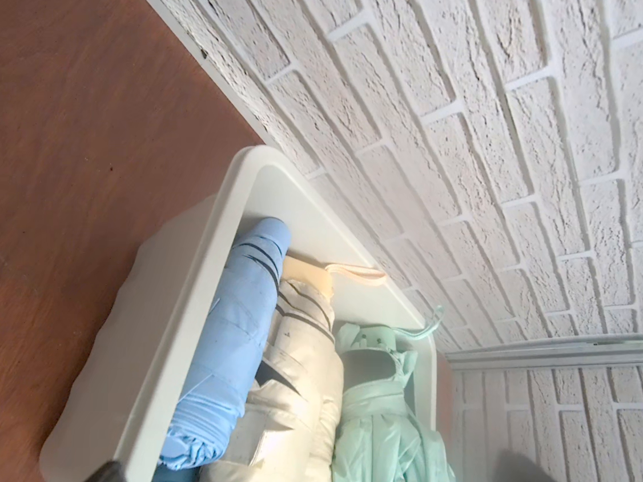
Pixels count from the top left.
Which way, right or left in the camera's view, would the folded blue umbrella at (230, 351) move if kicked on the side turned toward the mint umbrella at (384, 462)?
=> left
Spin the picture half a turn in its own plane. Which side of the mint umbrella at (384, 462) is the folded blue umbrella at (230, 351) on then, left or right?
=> right
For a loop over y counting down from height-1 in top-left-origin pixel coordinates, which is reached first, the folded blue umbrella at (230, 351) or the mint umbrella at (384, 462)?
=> the mint umbrella
